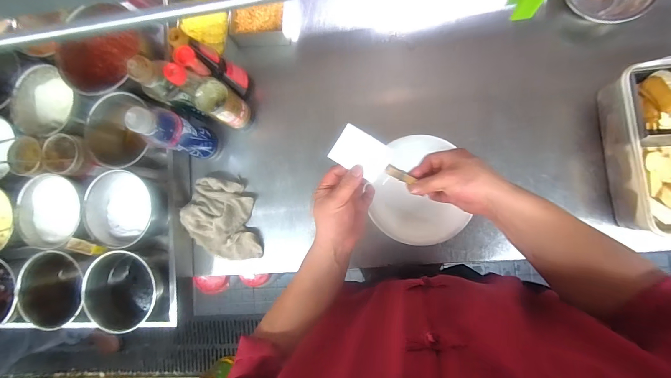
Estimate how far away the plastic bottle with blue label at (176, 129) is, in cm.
62.0
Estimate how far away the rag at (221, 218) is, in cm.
67.9
